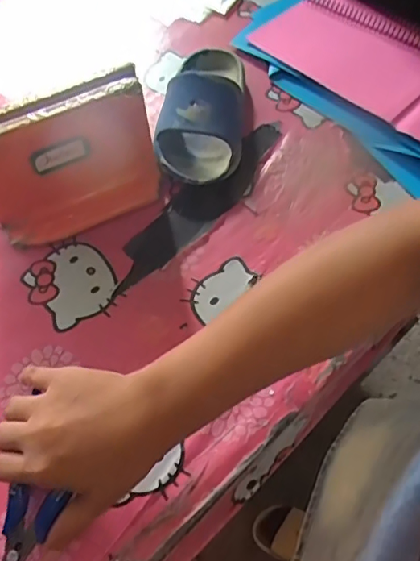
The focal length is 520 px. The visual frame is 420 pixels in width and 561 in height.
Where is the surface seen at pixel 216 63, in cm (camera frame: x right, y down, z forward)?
(0.6, -23.2, 56.0)

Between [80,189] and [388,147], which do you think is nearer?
[80,189]

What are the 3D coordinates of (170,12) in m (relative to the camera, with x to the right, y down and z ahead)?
(-0.058, -0.398, 0.779)

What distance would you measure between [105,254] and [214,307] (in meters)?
0.12

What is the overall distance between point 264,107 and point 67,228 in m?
0.25

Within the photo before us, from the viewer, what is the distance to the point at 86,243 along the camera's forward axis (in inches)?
18.92

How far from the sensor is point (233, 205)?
497 millimetres

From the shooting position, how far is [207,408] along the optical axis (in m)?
0.33

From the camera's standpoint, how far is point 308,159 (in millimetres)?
518

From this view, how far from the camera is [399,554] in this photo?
0.35 metres

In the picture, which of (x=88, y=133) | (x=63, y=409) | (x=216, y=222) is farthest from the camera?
(x=216, y=222)

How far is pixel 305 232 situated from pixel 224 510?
9.91 inches

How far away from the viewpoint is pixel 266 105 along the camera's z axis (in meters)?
0.56

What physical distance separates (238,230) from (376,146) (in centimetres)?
16.9

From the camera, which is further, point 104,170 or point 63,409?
point 104,170

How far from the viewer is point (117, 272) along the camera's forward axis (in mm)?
464

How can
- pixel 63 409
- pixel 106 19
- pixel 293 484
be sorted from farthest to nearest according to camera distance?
pixel 293 484, pixel 106 19, pixel 63 409

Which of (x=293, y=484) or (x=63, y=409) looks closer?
(x=63, y=409)

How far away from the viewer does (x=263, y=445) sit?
389 millimetres

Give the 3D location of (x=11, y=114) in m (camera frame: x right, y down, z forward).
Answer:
(-0.159, -0.133, 0.416)

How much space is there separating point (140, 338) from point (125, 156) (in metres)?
0.16

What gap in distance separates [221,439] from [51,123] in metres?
0.28

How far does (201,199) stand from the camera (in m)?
0.51
